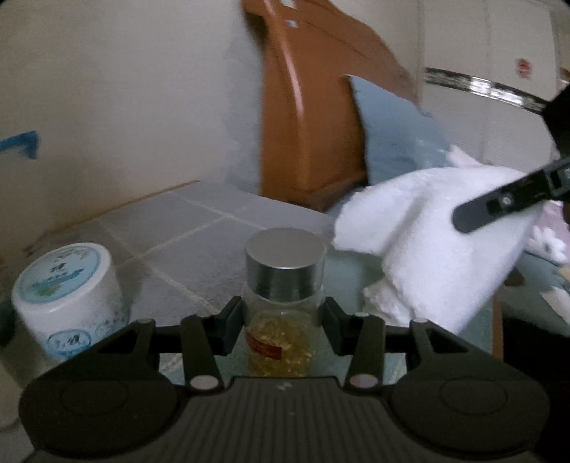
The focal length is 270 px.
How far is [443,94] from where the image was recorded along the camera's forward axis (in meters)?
2.137

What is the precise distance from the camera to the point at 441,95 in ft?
7.069

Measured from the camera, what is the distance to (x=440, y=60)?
6.546 ft

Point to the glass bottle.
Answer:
(281,332)

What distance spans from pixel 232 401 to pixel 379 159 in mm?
736

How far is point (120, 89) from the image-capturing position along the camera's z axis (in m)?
0.341

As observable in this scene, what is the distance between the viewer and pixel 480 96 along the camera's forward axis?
190.1 cm

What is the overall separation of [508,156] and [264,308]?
9.650ft

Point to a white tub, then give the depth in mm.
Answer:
(69, 292), 135 mm

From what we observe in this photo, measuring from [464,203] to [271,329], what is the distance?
0.489ft

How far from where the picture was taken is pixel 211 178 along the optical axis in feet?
1.914

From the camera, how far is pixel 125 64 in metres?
0.329

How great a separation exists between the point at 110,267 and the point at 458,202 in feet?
0.846

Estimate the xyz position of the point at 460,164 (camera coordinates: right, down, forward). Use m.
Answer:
(0.883, -0.344, 1.129)

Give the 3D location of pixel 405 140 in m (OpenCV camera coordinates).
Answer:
(0.374, -0.284, 0.748)

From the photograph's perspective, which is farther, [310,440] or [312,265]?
[312,265]

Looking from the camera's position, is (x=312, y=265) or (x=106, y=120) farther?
(x=106, y=120)

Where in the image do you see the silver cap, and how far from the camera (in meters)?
[285,263], 0.112 meters

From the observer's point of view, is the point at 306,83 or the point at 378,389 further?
the point at 306,83

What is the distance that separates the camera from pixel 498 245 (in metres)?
0.144
